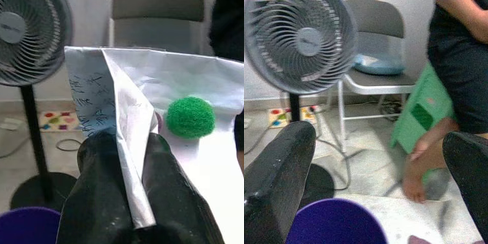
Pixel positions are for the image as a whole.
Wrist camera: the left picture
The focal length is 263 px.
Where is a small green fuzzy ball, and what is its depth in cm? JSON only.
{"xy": [191, 117], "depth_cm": 10.7}
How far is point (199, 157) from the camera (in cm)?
11.9
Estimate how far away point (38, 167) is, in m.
0.883
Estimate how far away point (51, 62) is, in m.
0.602
